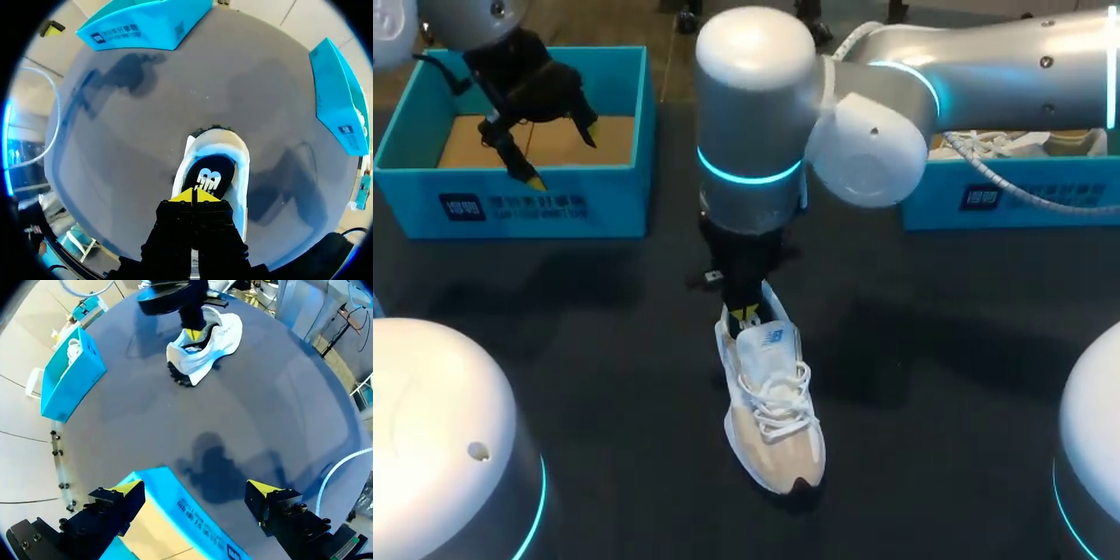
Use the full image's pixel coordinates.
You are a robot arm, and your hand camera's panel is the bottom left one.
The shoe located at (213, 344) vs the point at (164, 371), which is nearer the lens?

the shoe located at (213, 344)

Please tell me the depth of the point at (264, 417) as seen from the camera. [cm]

30.7 centimetres

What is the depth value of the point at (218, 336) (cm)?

28.2 centimetres

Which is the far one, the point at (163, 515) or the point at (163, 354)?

the point at (163, 354)

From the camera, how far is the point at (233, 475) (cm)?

28.9 centimetres

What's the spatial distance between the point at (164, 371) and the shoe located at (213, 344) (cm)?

16.4 centimetres

